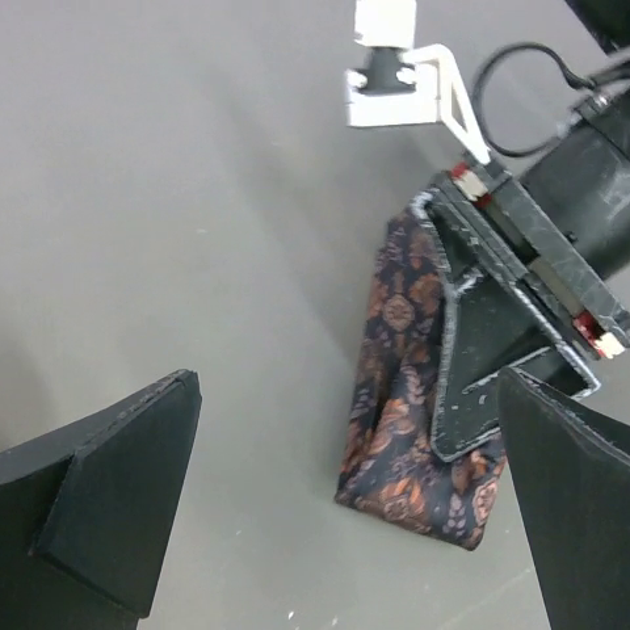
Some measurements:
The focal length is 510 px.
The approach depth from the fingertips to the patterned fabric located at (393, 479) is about 0.9cm.
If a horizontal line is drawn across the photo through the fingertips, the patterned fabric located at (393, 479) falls below it.
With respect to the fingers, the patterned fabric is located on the right.
